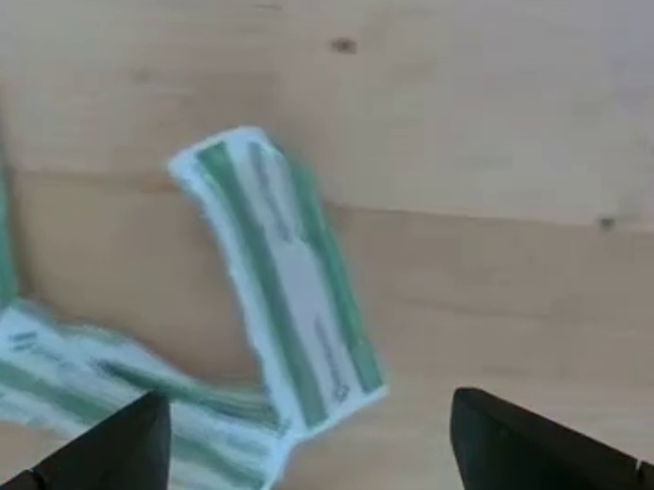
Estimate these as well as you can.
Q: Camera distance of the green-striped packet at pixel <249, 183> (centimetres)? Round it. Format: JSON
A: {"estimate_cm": 14}
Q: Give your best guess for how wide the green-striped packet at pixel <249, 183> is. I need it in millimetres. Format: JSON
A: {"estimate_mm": 28}
